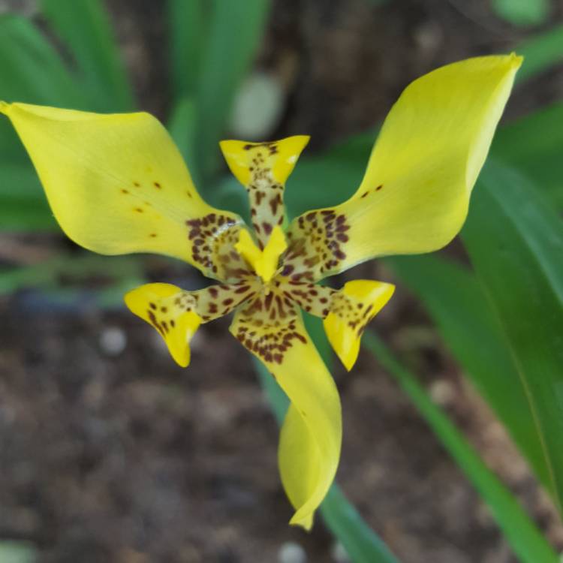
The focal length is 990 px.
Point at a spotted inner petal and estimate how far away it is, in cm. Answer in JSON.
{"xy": [186, 309], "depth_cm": 14.9}
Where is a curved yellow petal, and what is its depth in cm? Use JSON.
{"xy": [413, 171], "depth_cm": 14.2}
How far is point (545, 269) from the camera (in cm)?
14.3
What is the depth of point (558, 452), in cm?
13.1
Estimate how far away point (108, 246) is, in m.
0.147
